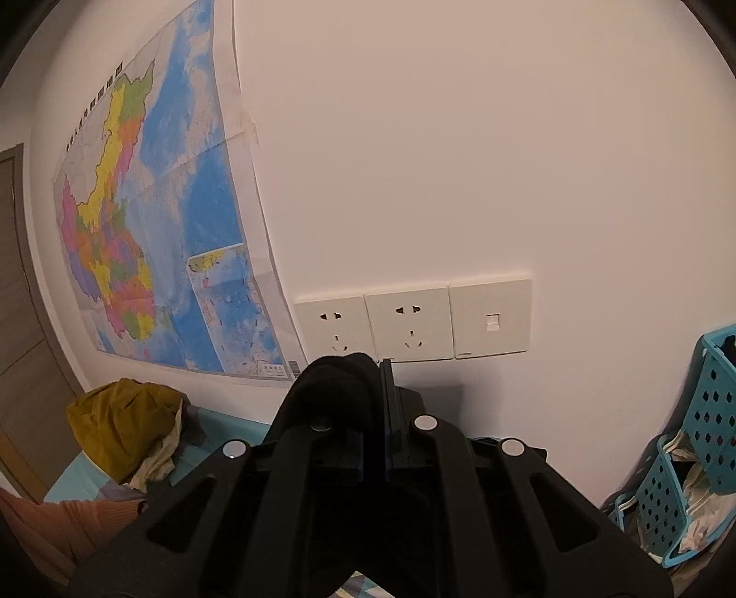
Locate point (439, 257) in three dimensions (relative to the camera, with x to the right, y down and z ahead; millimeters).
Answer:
(58, -35, 235)

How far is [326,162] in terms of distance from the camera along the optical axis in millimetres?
225

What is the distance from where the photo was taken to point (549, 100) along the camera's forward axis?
0.154 m

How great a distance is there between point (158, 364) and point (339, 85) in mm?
591

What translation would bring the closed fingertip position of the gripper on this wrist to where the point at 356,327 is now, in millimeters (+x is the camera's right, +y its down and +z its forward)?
(-16, -7, 156)

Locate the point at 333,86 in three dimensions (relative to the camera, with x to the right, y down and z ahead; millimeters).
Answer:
(-33, -184, 194)

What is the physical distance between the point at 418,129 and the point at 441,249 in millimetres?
103

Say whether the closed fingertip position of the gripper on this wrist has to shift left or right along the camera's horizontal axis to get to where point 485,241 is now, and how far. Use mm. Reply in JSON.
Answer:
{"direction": "right", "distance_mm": 94}

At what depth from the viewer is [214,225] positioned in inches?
11.13

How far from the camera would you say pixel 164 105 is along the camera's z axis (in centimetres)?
23.0

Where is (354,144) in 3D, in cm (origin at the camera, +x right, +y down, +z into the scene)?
(-1.4, -13.0, 21.3)

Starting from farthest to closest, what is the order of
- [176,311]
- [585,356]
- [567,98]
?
[176,311] > [585,356] > [567,98]

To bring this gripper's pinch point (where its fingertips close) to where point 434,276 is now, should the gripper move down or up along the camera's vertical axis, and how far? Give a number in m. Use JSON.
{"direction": "up", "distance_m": 0.056}

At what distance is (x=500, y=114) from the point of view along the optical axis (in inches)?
6.80

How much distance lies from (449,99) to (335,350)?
0.882 ft

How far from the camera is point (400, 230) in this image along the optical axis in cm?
23.5

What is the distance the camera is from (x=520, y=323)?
23.7 cm

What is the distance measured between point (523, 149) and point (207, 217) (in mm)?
328

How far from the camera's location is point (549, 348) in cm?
24.0

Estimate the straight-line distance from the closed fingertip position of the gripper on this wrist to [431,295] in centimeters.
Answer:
13.8

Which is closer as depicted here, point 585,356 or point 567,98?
point 567,98

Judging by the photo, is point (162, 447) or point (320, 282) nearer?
point (320, 282)

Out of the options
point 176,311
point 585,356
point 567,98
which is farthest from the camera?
point 176,311

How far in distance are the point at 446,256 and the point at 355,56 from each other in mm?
197

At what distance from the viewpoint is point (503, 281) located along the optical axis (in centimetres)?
22.7

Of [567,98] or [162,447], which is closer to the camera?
[567,98]

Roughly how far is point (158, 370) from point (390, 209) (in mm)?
582
